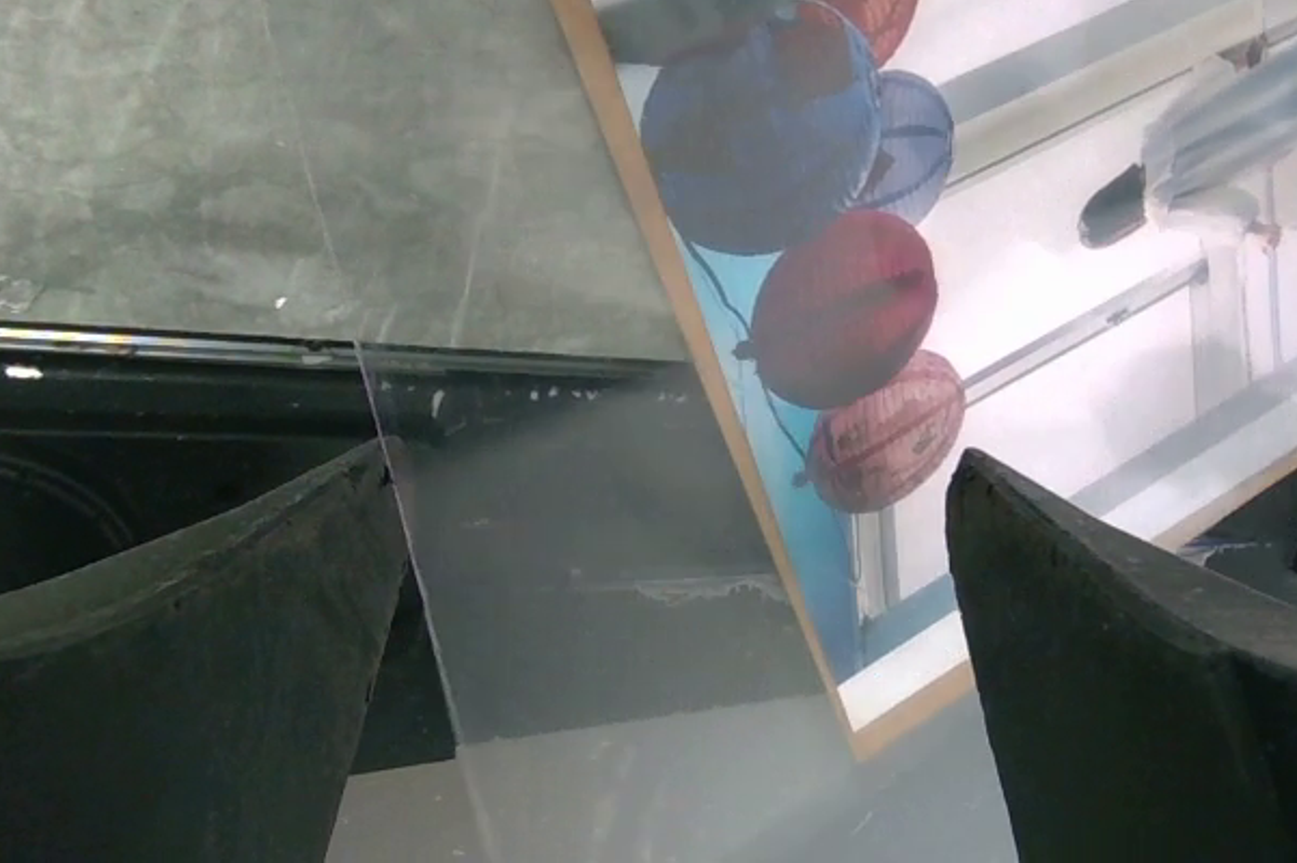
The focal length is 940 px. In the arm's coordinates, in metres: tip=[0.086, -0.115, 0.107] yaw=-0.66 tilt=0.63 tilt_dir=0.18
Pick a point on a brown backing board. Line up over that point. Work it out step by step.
Brown backing board: at (937, 695)
Where the gripper would land: (517, 264)
Offset right in the image ≈ 0.145 m
Offset up in the image ≈ -0.193 m
Image right, in the arm's axes = (cos(yaw), sin(yaw)) = (cos(-0.66), sin(-0.66)) = (0.790, -0.613)
Image up, in the arm's axes = (-sin(yaw), cos(yaw)) = (0.613, 0.790)
Move = offset right · image right + offset up · image up = 0.145 · (0.790, -0.613) + (-0.193) · (0.613, 0.790) = (-0.004, -0.241) m
Goal = tip + move = (0.086, -0.115) + (-0.004, -0.241) = (0.082, -0.356) m
Distance to move = √((-0.004)² + (-0.241)²) = 0.241 m
Lined up already (within 0.02 m)? 0.241 ≥ 0.02, so no
